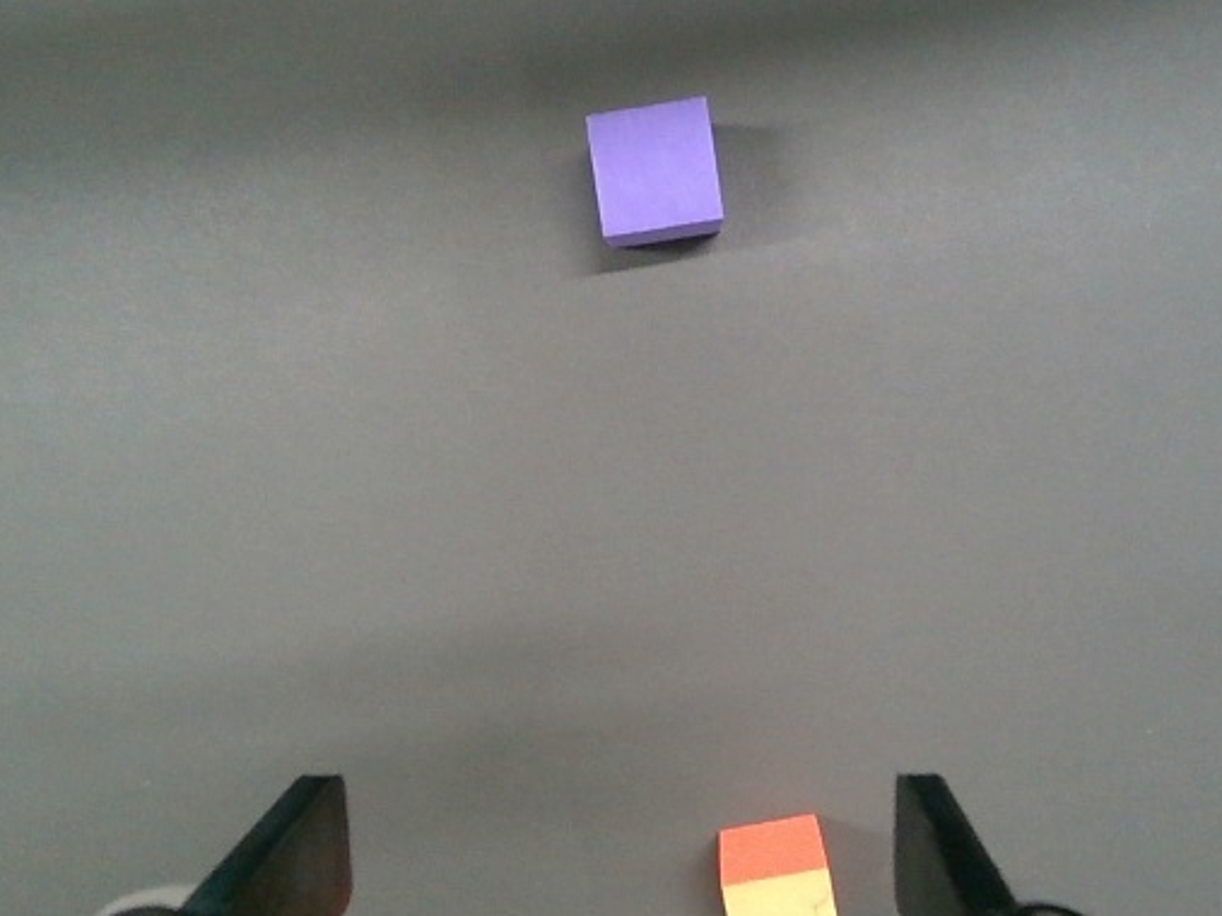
Width of the purple block located at 654,155 greater than 6 inches? Answer yes or no. -> no
Depth reading at the purple block located at 654,155 (inches)? Digits only. -> 18.1
